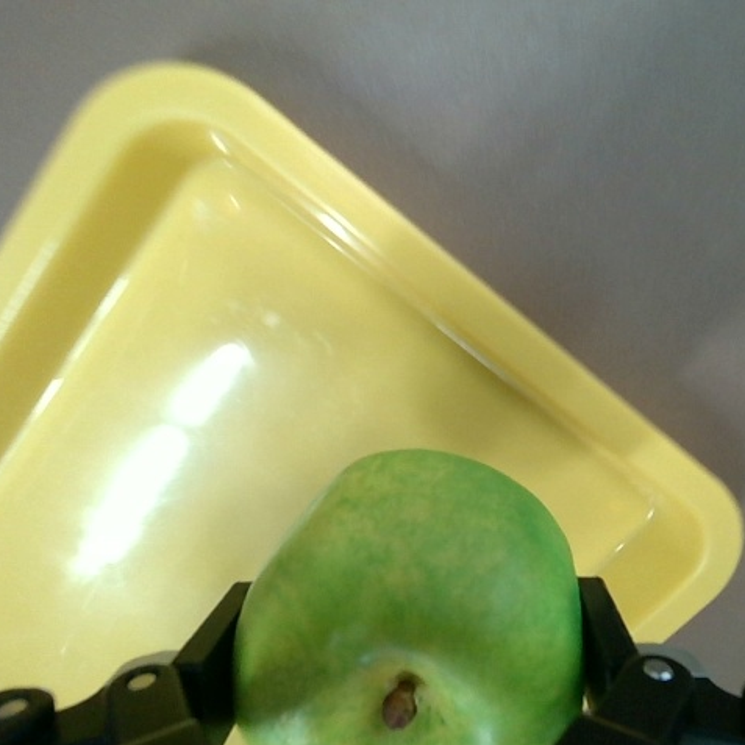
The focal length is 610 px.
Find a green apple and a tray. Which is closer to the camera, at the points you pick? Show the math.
Green apple: at (411, 620), depth ≈ 11.2 cm
Tray: at (202, 320), depth ≈ 20.7 cm
Compare the depths: 11.2 < 20.7
Answer: green apple
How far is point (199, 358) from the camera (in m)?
0.21
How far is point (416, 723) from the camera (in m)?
0.11
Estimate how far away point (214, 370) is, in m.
0.21
